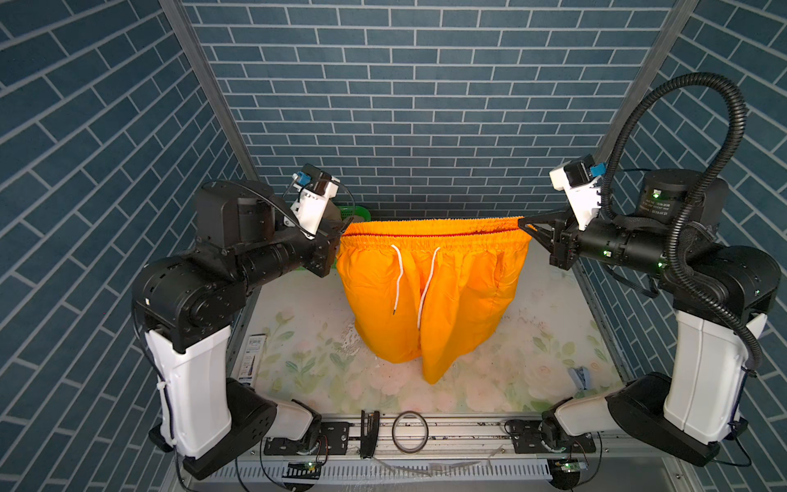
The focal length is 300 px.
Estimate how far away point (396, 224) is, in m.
0.51
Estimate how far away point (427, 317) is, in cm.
62.4
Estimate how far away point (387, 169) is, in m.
1.10
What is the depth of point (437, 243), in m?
0.52
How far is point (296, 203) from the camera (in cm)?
38.9
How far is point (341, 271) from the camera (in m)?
0.57
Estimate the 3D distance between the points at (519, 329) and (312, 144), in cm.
91.0
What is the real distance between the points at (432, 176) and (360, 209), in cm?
30.4
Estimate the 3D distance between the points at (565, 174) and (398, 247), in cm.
27.4
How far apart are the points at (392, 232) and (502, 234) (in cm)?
18.7
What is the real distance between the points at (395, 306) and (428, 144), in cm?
61.7
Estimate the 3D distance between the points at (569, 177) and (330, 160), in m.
0.86
